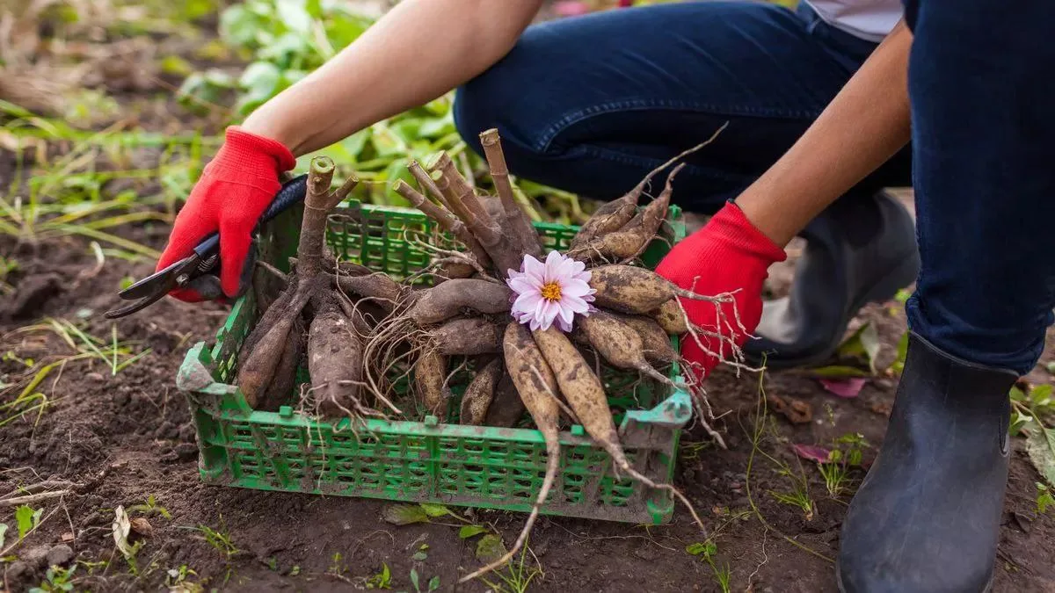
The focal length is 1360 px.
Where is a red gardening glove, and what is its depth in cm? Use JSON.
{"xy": [719, 273], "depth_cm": 108.9}
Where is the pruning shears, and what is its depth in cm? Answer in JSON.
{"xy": [199, 257], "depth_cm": 107.0}
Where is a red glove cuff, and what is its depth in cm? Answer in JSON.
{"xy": [744, 234], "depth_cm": 109.2}
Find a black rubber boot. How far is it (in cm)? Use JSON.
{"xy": [837, 278], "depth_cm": 126.5}
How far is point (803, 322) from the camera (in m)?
1.279
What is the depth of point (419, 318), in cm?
106.4
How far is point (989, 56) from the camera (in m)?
0.901
